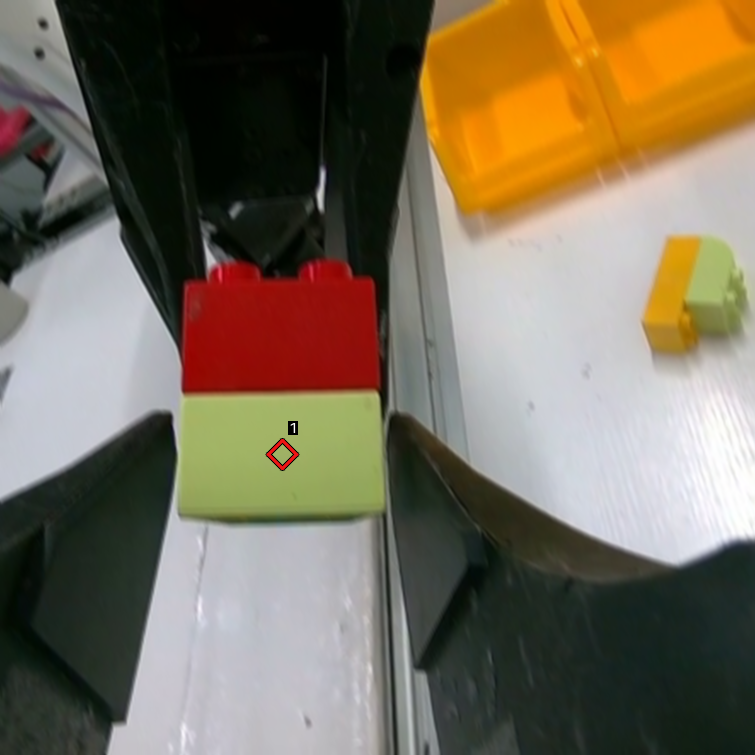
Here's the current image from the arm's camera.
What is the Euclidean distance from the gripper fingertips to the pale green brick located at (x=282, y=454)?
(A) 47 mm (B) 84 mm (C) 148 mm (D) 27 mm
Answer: A
